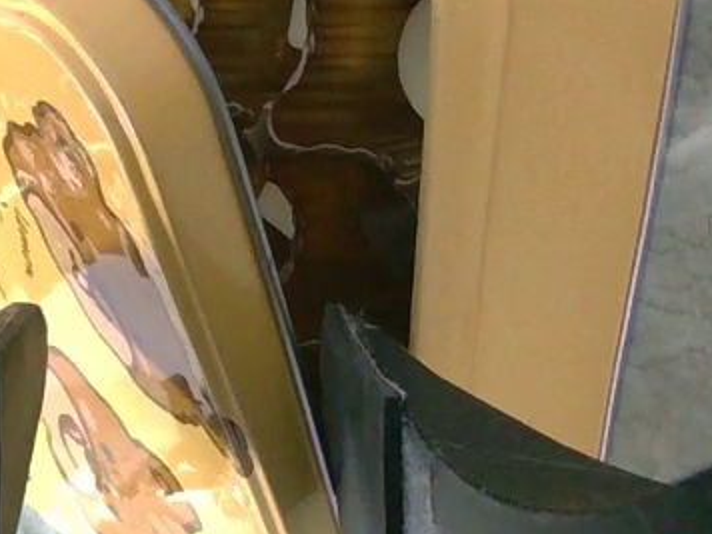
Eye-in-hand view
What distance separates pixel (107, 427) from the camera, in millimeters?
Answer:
Around 166 mm.
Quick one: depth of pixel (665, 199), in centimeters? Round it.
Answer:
Estimated at 17 cm.
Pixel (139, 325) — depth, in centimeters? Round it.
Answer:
Approximately 13 cm.
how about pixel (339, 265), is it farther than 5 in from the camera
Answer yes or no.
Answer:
yes
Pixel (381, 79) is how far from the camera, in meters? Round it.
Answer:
I'd say 0.18 m.
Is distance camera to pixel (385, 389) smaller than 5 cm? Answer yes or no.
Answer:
no
